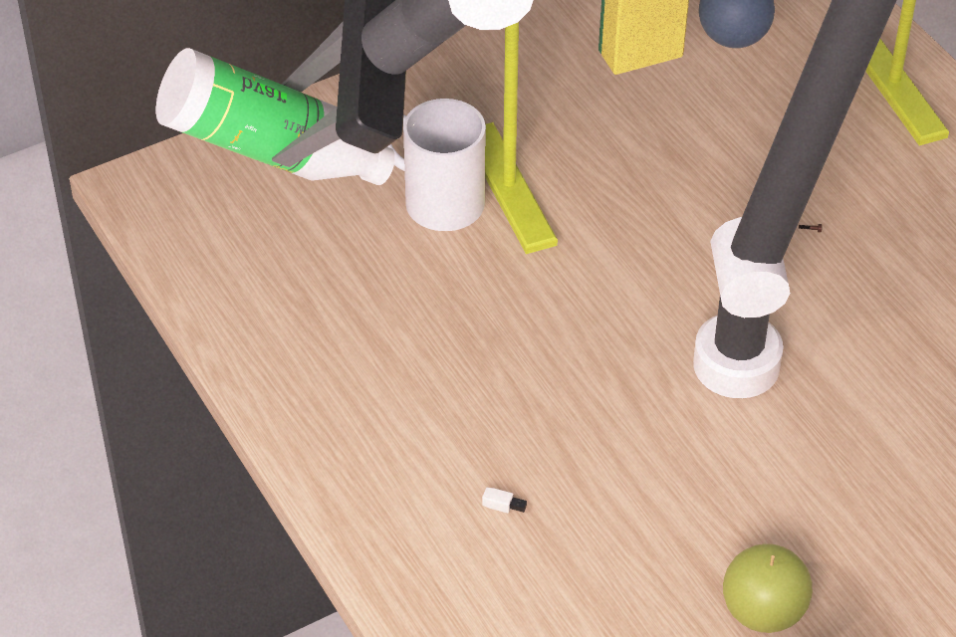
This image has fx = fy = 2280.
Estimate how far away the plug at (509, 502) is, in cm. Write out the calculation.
Physical size ≈ 3.4 cm
Opposite edges: (483, 496), (525, 507)
Size in the image = √((525 − 483)² + (507 − 496)²) = 43 px
Depth = focal length × physical size / size in the image = 2280 × 3.4 / 43 = 180.3 cm
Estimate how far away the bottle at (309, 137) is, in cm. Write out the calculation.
Physical size ≈ 18.6 cm
Opposite edges: (162, 81), (392, 169)
Size in the image = √((392 − 162)² + (169 − 81)²) = 246 px
Depth = focal length × physical size / size in the image = 2280 × 18.6 / 246 = 172.4 cm
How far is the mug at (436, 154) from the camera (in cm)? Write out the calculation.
Physical size ≈ 11.6 cm
Opposite edges: (436, 100), (436, 230)
Size in the image = 230 − 100 = 130 px
Depth = focal length × physical size / size in the image = 2280 × 11.6 / 130 = 203.4 cm
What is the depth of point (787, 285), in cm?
181.7
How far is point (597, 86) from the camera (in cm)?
216.9
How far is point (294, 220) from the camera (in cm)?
205.2
